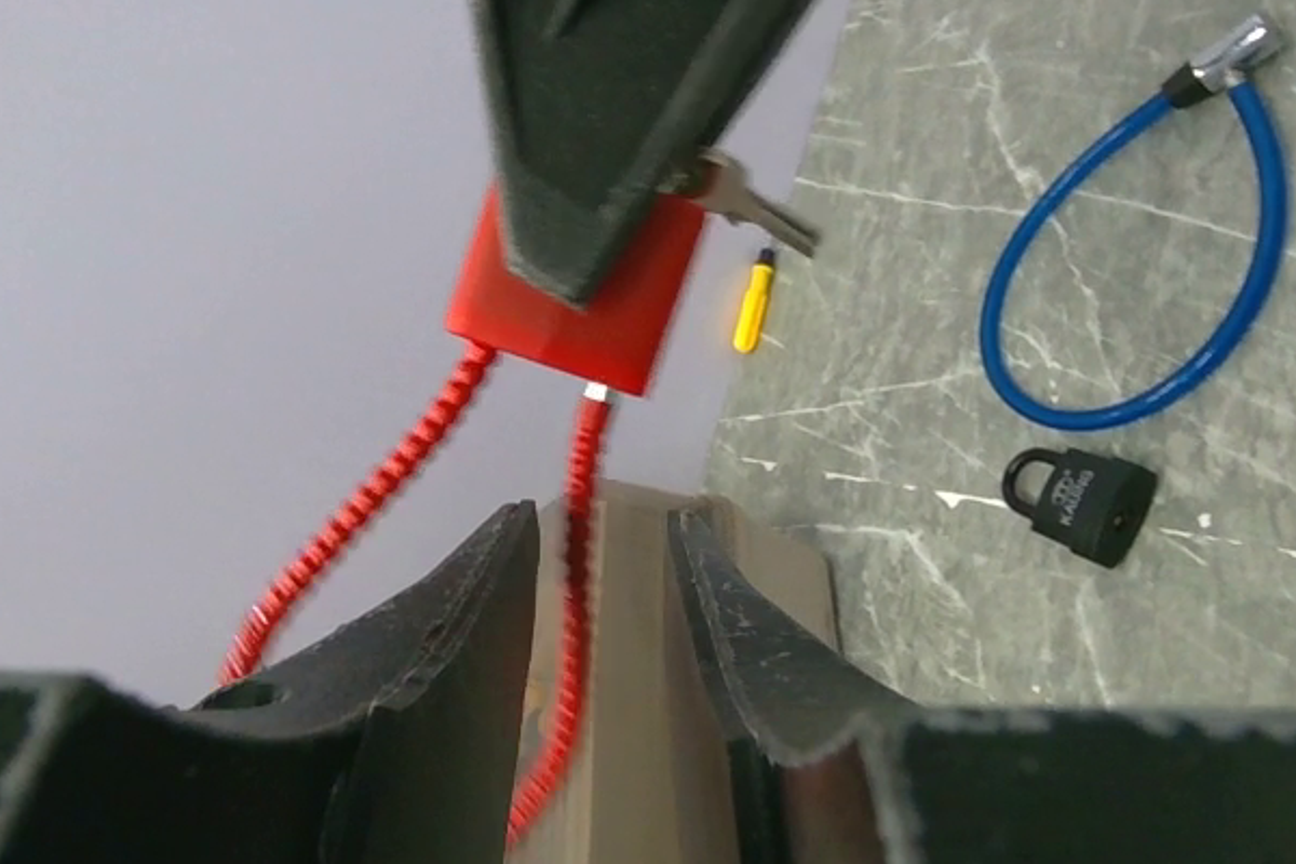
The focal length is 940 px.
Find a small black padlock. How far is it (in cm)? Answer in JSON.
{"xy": [1089, 508], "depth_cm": 49.7}
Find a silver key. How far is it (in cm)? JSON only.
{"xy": [720, 193], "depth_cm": 14.3}
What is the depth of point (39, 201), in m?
0.600
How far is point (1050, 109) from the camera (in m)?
0.651
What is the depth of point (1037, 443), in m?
0.571
